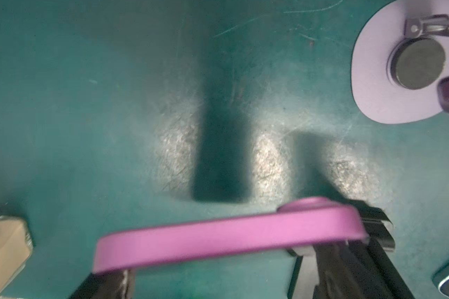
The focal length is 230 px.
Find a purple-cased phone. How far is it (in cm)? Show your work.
Pixel: (313, 221)
Edge pixels: (96, 249), (359, 216)
Size in pixels = √((359 − 96)² + (249 − 216)²) = 265 px
Actual size ≈ 8.0 cm
Depth = focal length × actual size / size in pixels = 230 × 8.0 / 265 = 6.9 cm
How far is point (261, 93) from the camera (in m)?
0.172
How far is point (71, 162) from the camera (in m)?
0.196
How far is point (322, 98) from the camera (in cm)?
17.2
